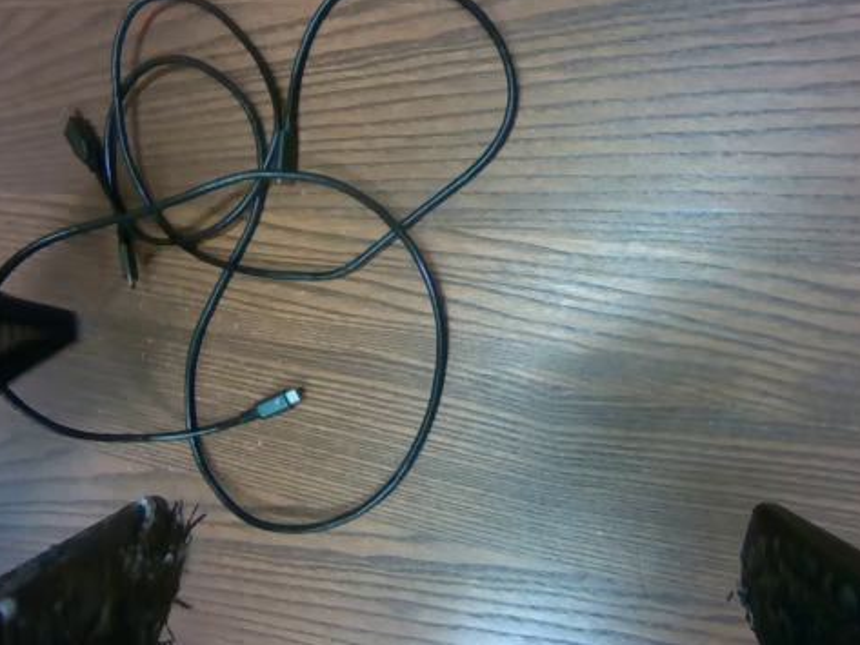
[INFO] fingertips to the connector at (288,398) along approach axis: 8 inches
[INFO] required lateral move for the connector at (288,398): left
